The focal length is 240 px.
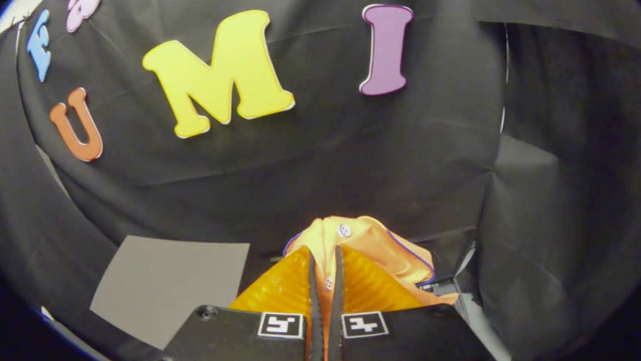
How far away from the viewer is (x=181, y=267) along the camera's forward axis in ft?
1.27

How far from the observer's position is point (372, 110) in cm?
62.1

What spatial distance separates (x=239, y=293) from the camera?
0.34 meters

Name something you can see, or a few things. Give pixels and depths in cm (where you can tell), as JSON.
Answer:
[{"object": "orange cloth", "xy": [345, 230]}, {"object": "small orange garment", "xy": [367, 249]}, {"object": "flat plain grey rectangular panel", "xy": [171, 284], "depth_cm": 35.0}, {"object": "wrinkled black cloth booth wall", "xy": [322, 161], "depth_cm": 72.5}]

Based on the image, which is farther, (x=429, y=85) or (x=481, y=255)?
(x=481, y=255)

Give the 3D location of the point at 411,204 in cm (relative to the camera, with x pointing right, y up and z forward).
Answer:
(32.4, -10.6, 83.7)

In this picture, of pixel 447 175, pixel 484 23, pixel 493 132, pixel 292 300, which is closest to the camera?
pixel 292 300

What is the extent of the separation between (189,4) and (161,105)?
33.0 cm

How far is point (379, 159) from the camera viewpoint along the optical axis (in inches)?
28.81

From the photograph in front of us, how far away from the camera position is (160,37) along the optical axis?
0.42 meters

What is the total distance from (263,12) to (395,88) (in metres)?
0.40

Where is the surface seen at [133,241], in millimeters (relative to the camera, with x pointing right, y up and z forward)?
(-461, -195, 451)

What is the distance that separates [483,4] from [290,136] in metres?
0.68

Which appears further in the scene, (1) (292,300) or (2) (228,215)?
(2) (228,215)

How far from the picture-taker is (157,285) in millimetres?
343

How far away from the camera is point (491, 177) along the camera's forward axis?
0.65m

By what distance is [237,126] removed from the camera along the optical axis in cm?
62.1

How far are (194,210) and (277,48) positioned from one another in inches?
27.57
